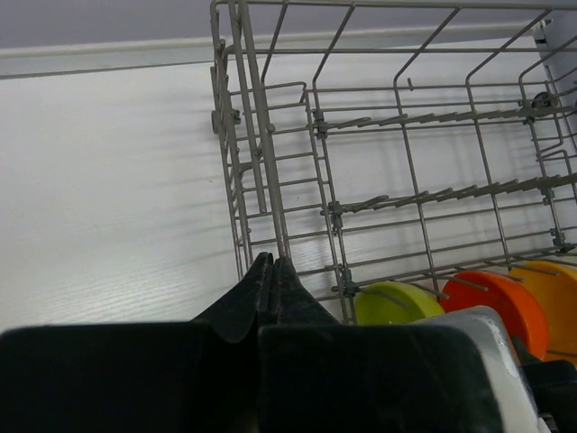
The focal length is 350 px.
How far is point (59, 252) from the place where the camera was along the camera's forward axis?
14.20 inches

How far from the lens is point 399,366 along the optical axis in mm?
32

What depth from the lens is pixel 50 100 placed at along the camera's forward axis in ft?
1.262

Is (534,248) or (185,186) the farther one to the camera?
(534,248)

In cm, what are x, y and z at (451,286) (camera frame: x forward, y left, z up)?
(38.1, -17.4, -7.0)

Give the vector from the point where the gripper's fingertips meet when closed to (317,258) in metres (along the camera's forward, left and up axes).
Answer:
(0.243, -0.035, -0.025)

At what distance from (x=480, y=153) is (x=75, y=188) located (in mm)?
490

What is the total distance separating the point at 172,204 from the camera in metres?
0.393

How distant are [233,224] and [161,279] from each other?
0.316 ft

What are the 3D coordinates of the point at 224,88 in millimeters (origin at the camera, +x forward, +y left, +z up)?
(270, 51, 102)

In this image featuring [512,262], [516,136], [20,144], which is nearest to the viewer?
[20,144]

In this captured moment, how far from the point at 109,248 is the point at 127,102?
6.61 inches

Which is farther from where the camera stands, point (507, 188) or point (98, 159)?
point (507, 188)

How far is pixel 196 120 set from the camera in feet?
1.361

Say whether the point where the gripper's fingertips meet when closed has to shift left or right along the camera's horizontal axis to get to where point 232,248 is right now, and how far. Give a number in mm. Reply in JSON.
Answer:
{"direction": "left", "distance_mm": 61}

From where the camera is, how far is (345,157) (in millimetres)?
423

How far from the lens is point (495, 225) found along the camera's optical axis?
0.448 m

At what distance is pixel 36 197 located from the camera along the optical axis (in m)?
0.365

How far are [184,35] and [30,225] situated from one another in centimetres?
27.6

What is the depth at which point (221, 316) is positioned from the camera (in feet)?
0.268

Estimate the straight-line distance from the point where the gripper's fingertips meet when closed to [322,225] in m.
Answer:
0.254

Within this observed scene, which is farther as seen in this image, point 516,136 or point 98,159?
point 516,136

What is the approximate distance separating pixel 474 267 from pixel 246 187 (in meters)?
0.294

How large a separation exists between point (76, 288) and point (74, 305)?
17 millimetres

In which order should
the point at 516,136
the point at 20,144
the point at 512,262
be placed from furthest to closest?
the point at 516,136
the point at 512,262
the point at 20,144

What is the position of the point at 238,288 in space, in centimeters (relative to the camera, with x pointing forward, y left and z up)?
(10.3, 1.5, -1.9)

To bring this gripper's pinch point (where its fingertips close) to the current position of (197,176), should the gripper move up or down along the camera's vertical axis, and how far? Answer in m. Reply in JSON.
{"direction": "up", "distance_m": 0.068}
